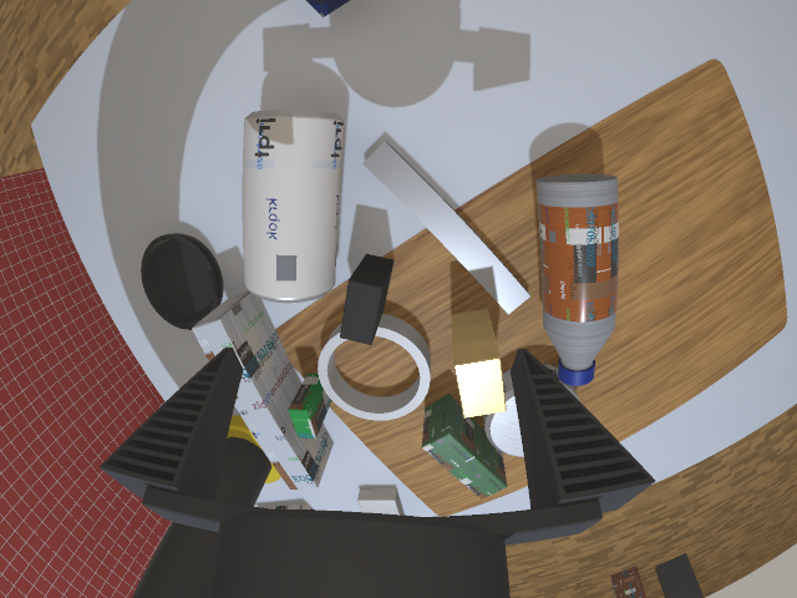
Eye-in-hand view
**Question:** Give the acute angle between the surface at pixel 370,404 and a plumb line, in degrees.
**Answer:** 0

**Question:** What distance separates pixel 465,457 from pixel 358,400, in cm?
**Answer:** 10.5

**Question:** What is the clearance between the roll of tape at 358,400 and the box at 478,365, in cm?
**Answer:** 2.3

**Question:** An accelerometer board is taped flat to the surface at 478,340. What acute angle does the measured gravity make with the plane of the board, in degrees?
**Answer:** 0

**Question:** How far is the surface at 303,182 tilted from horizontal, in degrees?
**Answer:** 34

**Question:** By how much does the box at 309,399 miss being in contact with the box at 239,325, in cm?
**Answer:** 0.5

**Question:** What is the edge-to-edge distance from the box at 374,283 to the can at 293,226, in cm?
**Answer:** 1.5

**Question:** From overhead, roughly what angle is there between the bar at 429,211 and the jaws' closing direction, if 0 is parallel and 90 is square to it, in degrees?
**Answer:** 45

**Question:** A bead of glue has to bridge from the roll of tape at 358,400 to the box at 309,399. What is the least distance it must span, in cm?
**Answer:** 0.5

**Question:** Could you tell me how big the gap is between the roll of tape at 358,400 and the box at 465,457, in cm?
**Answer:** 1.8

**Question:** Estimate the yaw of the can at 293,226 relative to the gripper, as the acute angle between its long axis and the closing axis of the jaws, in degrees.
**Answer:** 84

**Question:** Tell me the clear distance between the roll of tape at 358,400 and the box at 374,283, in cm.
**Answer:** 0.5

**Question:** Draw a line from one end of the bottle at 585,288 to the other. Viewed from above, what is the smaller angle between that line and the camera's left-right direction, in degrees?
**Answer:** 80

